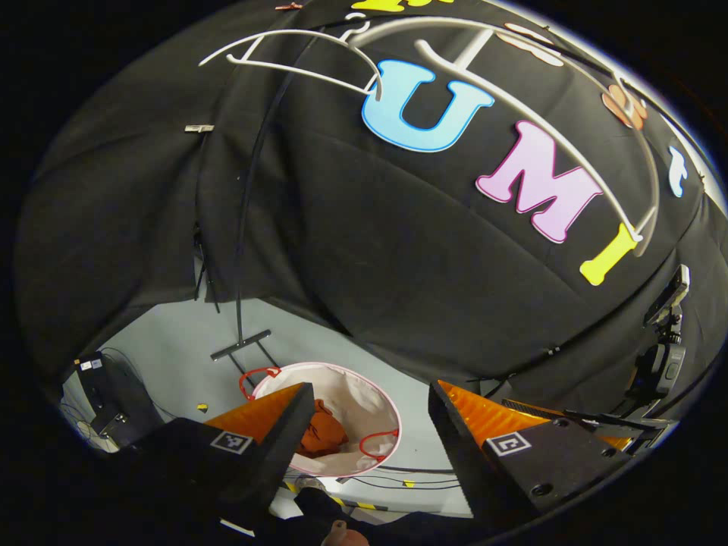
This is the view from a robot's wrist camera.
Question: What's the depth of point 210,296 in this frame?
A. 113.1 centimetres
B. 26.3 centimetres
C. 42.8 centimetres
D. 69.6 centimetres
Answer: A

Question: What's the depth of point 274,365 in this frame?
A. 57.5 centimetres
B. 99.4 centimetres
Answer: B

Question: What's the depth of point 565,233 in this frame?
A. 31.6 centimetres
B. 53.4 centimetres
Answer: B

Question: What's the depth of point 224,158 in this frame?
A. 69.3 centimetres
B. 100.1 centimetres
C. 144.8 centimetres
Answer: A

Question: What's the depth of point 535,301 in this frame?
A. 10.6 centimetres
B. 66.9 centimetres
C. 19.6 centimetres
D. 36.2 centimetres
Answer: B

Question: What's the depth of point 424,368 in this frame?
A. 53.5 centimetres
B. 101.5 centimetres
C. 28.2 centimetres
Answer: B

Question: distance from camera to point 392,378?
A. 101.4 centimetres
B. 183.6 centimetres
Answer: A

